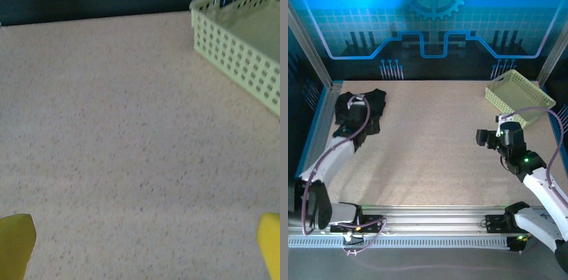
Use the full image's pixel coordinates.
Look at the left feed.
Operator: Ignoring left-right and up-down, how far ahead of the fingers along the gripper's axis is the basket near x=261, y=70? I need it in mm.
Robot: 253 mm more.
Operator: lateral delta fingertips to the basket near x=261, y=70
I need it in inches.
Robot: About 6.2 in to the right.
